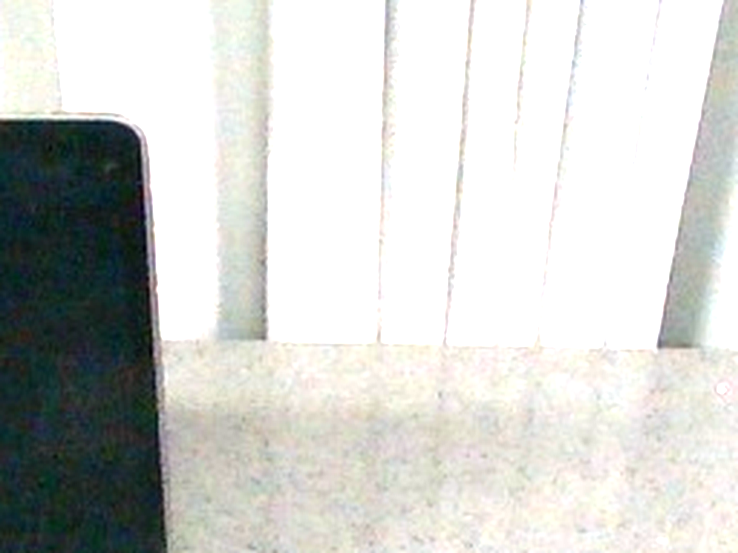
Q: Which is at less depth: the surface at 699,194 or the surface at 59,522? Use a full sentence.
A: For the surface at 699,194 versus the surface at 59,522, closer to the camera is the surface at 59,522.
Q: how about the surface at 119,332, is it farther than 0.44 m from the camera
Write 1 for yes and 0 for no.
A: 0
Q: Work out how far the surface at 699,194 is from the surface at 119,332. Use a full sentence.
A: The distance separating the surface at 699,194 and the surface at 119,332 is roughly 0.382 m.
